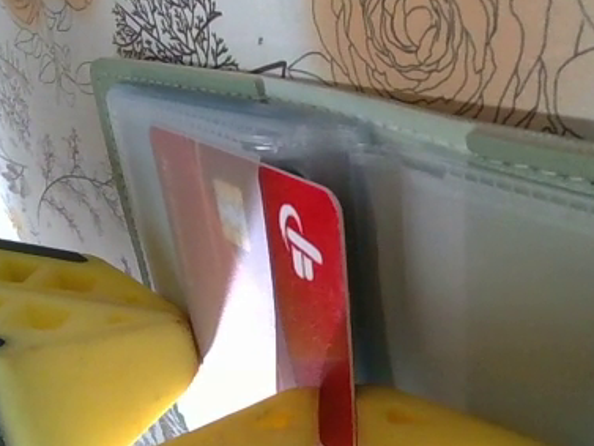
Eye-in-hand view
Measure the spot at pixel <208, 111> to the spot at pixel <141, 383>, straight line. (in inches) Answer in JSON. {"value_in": 2.3}
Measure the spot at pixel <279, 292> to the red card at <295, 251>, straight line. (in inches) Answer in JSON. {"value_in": 0.4}
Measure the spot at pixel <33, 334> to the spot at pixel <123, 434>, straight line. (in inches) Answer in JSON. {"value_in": 1.0}
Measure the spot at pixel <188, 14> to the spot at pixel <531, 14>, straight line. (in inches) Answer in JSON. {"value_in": 2.7}
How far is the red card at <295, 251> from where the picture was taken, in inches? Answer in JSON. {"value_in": 3.5}
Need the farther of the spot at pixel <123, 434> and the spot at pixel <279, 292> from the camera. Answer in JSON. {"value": "spot at pixel <123, 434>"}
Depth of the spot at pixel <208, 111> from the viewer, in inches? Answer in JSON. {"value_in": 4.0}
